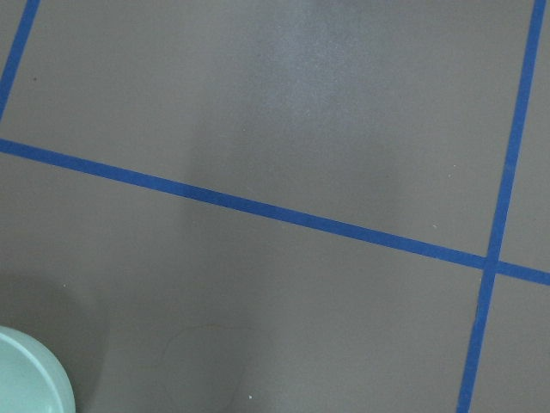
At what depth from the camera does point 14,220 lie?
0.301 m

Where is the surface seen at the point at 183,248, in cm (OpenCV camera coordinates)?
(-6.9, 3.2, 30.3)

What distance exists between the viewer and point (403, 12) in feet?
1.058

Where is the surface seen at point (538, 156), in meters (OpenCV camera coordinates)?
(0.211, -0.040, 0.316)

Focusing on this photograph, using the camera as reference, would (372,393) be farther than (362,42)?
No

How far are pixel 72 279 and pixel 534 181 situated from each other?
36.6 centimetres

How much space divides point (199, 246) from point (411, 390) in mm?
193

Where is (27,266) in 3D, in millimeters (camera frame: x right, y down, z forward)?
(-185, 45, 298)

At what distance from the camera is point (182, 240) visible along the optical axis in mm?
303

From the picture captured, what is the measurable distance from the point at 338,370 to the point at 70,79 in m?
0.304

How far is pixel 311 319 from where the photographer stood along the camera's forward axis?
0.301 meters

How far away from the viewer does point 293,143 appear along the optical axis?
12.26 inches

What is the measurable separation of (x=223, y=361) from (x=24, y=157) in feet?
0.712

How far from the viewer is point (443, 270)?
1.009ft

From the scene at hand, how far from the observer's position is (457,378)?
0.988 feet

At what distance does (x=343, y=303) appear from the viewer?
30.3 cm

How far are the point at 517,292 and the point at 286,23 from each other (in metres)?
0.279

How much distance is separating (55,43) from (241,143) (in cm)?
16.6

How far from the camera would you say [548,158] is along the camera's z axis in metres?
0.316
